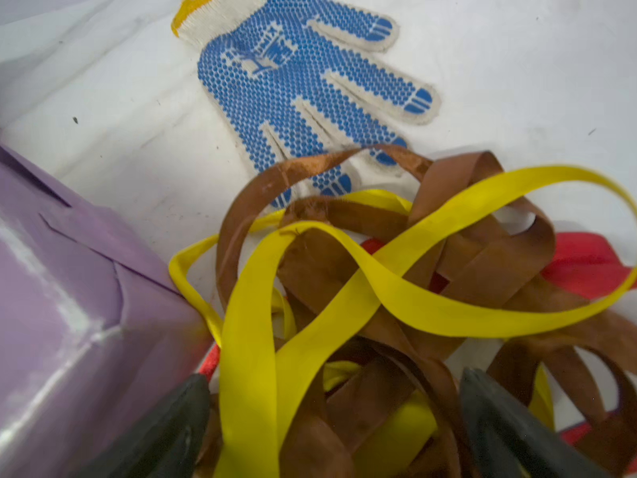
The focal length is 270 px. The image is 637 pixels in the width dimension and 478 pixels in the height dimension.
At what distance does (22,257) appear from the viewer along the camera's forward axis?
94 millimetres

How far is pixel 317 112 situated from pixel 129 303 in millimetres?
146

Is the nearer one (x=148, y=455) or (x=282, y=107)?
(x=148, y=455)

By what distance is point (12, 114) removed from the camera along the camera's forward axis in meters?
0.251

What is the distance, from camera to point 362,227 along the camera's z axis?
0.144 metres

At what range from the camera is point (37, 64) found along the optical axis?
267mm

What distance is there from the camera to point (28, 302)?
0.087m

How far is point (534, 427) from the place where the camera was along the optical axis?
0.219ft

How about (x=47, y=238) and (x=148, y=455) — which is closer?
(x=148, y=455)

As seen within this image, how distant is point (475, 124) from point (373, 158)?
67mm

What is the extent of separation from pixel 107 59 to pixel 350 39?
223 mm

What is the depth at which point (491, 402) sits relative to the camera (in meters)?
0.076

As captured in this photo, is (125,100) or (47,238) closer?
(47,238)

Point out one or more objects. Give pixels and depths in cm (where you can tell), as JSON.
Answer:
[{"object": "ribbons", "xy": [367, 290]}, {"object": "lilac box", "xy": [37, 290], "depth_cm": 8.9}, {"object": "glove", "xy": [310, 83], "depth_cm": 18.8}]

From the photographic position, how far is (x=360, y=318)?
111 mm

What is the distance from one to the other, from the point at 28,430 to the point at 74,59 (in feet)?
1.020

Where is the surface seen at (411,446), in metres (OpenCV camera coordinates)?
(0.038, 0.079, 0.110)

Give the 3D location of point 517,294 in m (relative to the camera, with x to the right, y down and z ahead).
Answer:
(0.083, 0.021, 0.108)
